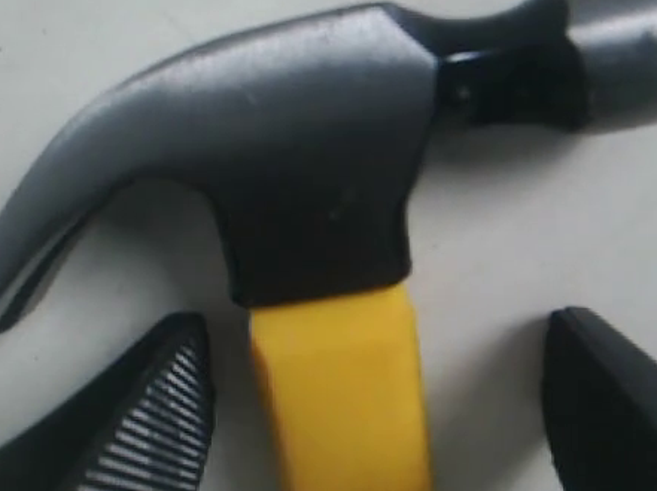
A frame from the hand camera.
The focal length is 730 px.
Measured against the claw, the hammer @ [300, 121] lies left.
